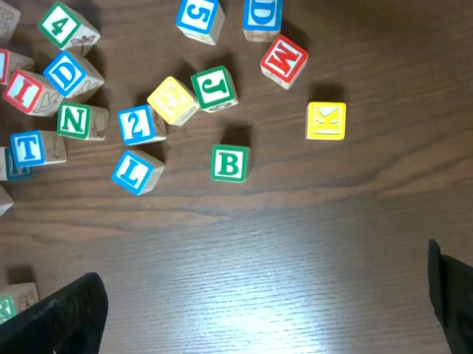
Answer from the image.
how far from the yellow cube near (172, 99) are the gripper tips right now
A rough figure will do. 8 inches
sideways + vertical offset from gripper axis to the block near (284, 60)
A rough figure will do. 1 inch right; 2 inches up
